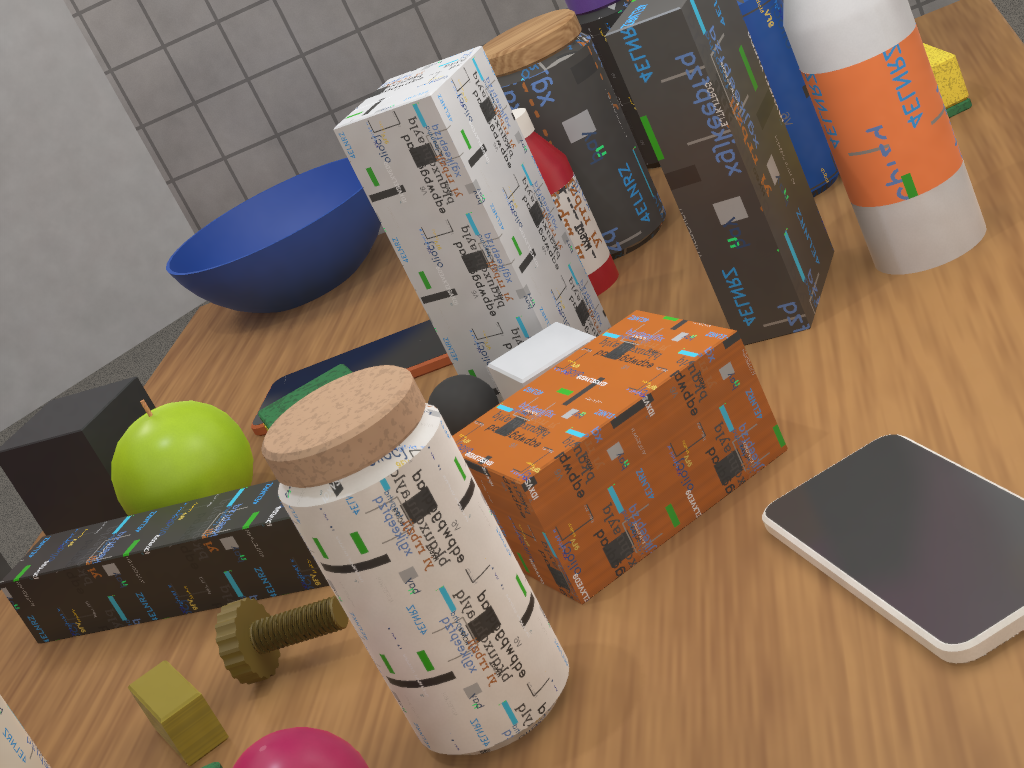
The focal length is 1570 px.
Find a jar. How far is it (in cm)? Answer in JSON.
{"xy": [417, 560], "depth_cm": 55.9}
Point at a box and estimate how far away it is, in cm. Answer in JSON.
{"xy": [73, 455], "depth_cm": 94.1}
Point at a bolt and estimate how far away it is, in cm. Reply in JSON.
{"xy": [266, 635], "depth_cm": 71.3}
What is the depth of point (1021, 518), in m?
0.567
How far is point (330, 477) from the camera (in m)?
0.547
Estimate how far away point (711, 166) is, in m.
0.769
